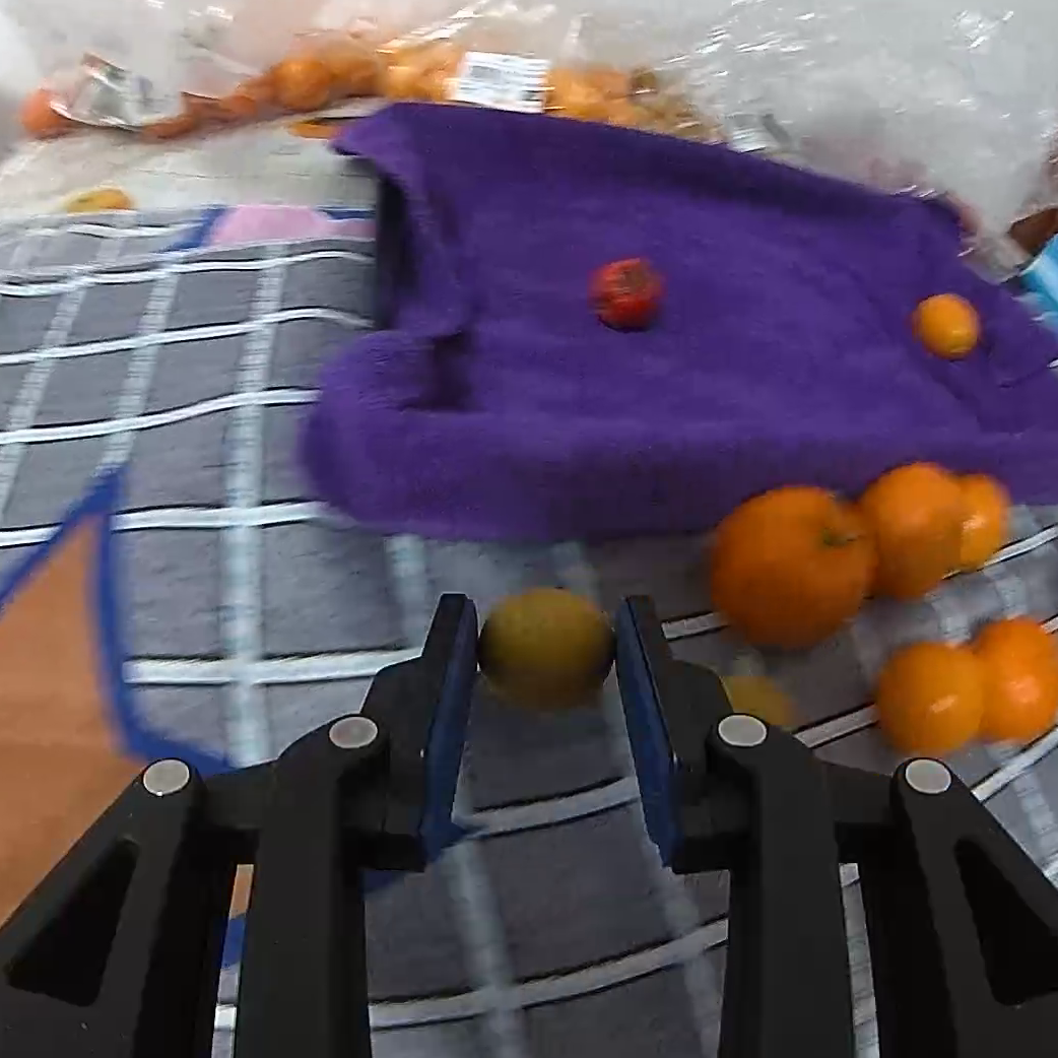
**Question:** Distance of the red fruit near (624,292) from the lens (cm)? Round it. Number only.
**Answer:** 21

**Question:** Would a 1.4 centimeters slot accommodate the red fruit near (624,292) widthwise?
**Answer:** no

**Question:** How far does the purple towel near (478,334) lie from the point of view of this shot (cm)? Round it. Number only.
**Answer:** 20

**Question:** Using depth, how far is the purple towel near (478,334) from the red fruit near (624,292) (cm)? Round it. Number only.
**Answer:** 5

